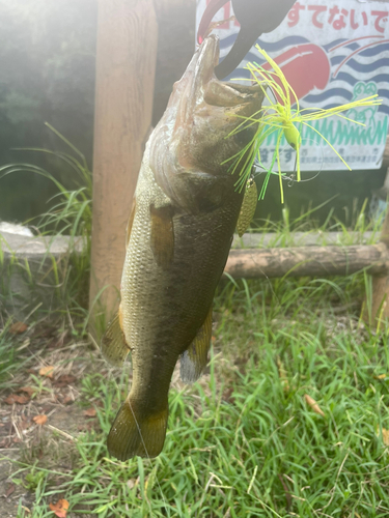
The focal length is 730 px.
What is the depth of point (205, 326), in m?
0.661
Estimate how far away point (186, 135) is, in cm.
61.3
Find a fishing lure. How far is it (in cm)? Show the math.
Location: (282, 121)
Endpoints: (237, 188), (376, 94)
Apparent size = sqrt((376 - 237)**2 + (188 - 94)**2) = 168 px
Physical size ~ 13.4 cm
Distance from the camera = focal length * physical size / apparent size = 730 * 13.4 / 168 = 58.2 cm
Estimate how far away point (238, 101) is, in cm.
58.2
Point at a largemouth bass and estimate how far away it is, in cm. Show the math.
Location: (176, 248)
Endpoints: (133, 456), (217, 39)
Apparent size = sqrt((217 - 133)**2 + (456 - 39)**2) = 425 px
Physical size ~ 36.5 cm
Distance from the camera = focal length * physical size / apparent size = 730 * 36.5 / 425 = 62.7 cm
